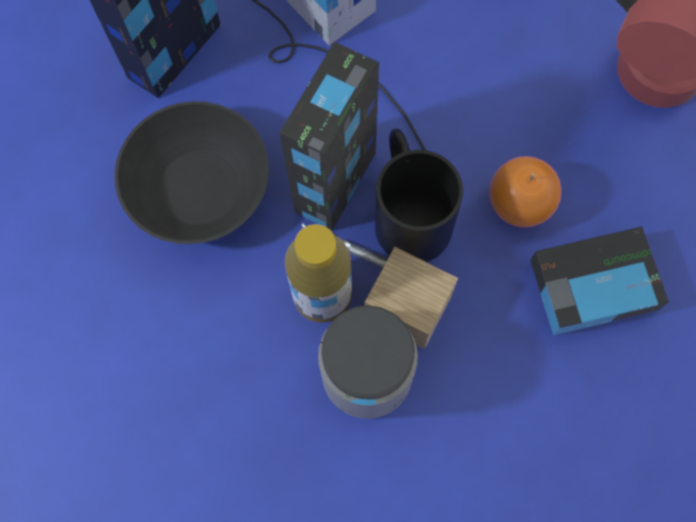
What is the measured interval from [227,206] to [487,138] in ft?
0.803

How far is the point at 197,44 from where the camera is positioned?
0.872 m

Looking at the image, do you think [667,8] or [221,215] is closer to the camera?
[667,8]

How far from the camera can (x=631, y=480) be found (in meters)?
0.758

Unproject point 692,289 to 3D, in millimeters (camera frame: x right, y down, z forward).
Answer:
(298, 24, 805)

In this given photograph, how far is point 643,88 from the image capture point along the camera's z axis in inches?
32.91

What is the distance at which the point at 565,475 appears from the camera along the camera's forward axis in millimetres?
759

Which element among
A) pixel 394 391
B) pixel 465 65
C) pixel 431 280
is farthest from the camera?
pixel 465 65

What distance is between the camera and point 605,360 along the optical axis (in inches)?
31.01

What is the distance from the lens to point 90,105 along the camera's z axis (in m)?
0.866

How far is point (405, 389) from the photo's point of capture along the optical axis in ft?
2.335

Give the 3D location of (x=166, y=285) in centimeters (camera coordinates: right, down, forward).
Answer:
(-15.9, 2.2, 81.2)

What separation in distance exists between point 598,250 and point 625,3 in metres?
0.245

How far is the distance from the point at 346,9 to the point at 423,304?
29.0 cm

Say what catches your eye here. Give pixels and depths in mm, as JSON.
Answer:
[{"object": "mug", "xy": [416, 200], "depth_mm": 829}]

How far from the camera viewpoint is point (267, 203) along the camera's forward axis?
2.738ft

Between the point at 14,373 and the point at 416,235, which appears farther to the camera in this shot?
the point at 14,373

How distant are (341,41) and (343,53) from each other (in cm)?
20.0
